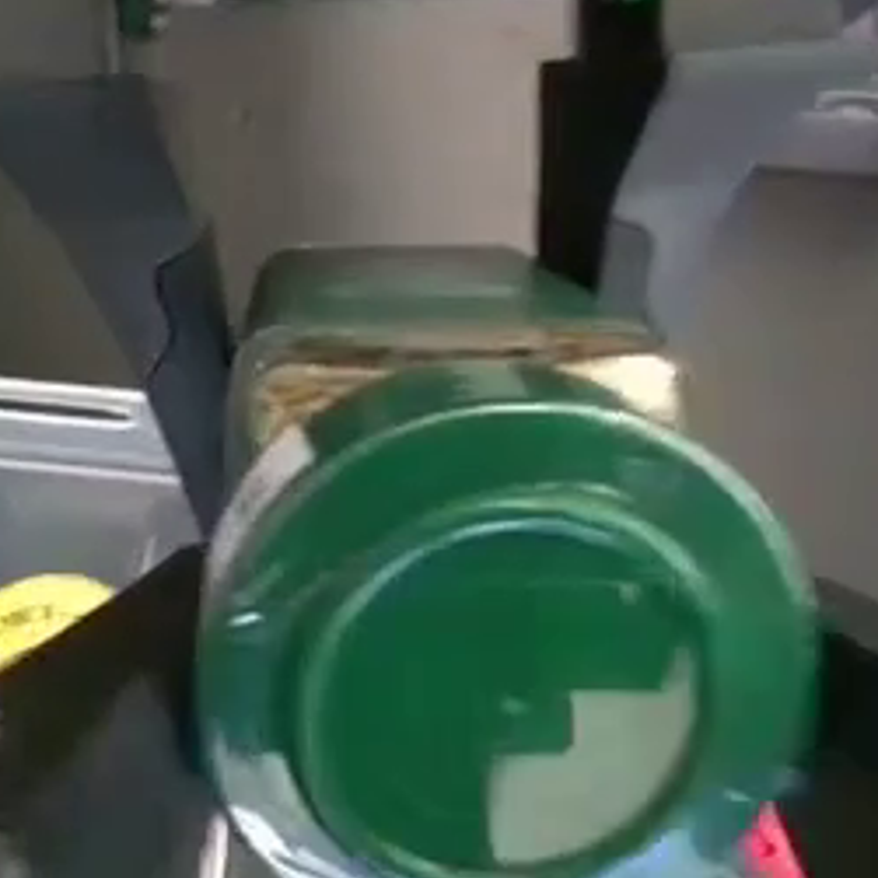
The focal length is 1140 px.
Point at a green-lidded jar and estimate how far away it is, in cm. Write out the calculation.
Pixel: (512, 655)
Edges: (208, 606), (809, 606)
Size in pixels = 809 - 208 = 601 px
Real size ≈ 4.3 cm
Distance = focal length × real size / size in pixels = 1140 × 4.3 / 601 = 8.2 cm
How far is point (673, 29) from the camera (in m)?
0.126
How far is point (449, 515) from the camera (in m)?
0.077
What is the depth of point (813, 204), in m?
0.415
